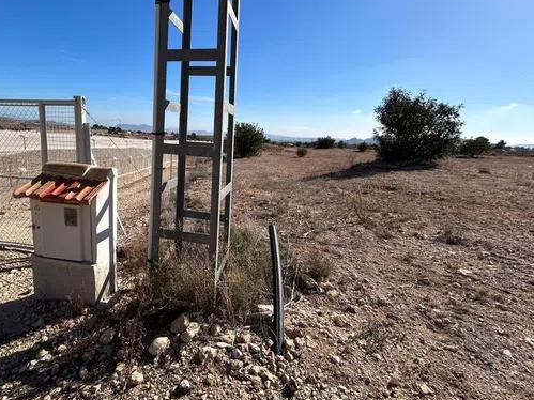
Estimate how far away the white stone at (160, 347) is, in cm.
249.6
